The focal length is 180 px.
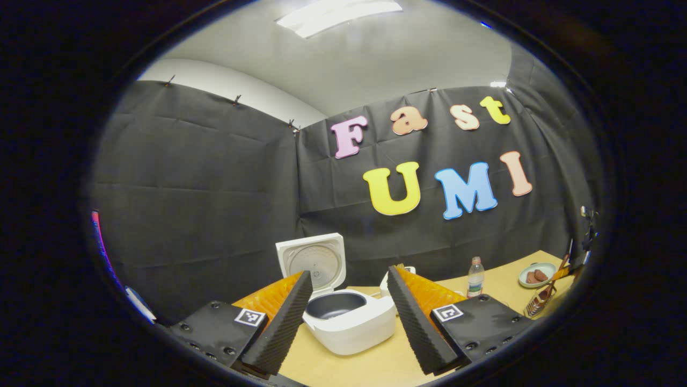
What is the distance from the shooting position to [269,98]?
199.6 cm

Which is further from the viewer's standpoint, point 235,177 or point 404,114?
point 404,114

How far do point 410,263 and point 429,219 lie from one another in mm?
326

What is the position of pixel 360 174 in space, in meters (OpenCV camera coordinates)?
(0.107, -0.156, 1.118)

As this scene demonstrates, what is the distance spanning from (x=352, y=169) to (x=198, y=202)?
0.990 meters

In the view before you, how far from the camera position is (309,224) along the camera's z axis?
122.8 cm

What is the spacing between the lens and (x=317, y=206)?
4.031 ft

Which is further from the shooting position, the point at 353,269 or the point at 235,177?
the point at 353,269

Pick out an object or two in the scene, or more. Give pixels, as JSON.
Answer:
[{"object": "cooker", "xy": [351, 322]}]

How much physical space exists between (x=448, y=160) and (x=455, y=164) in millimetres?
55

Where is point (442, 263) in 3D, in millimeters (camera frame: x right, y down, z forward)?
(578, 454, 819)

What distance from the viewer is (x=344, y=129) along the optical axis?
1241 mm

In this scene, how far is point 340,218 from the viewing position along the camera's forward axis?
1129mm

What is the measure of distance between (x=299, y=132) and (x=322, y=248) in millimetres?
1289

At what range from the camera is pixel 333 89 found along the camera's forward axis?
94.26 inches

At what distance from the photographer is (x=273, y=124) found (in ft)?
4.183

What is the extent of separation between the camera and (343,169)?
118.8cm

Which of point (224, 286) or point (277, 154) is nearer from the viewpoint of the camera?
point (224, 286)
